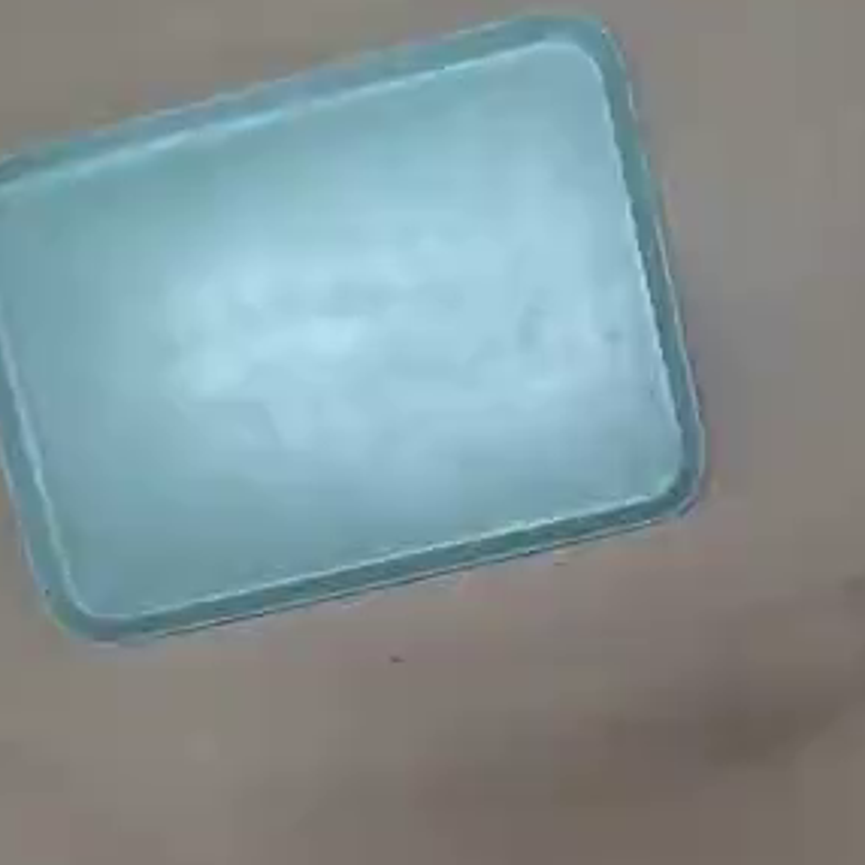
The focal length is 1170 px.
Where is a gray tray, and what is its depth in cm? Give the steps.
Location: (319, 337)
Endpoints: (266, 85), (390, 581)
Apparent span = √((390 - 266)² + (581 - 85)²) = 511 px
Physical span ≈ 25.5 cm
Distance = focal length · physical span / apparent span = 1170 · 25.5 / 511 = 58.4 cm
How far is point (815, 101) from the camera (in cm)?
56.2
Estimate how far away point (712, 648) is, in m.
0.60
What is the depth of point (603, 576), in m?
0.60
